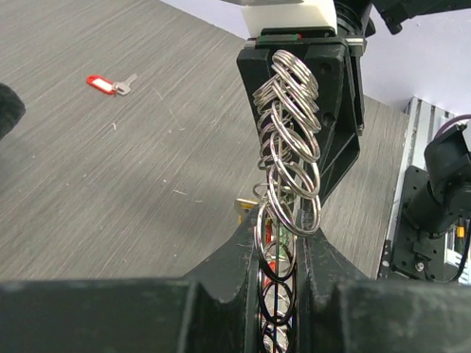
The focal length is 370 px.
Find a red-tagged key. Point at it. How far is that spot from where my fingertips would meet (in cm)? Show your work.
Where the fingertips would meet: at (276, 218), depth ≈ 14.9 cm
Red-tagged key: at (98, 81), depth ≈ 54.0 cm
Ahead = object depth − fingertip depth = 54.0 − 14.9 = 39.1 cm
Right of the fingertips ≈ -26.8 cm
Down from the fingertips ≈ -15.4 cm
Total distance = √(ahead² + right² + down²) = √(39.1² + (-26.8)² + (-15.4)²) = 49.8 cm
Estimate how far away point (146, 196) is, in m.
0.446
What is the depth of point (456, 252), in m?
0.522
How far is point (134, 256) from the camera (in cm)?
39.6
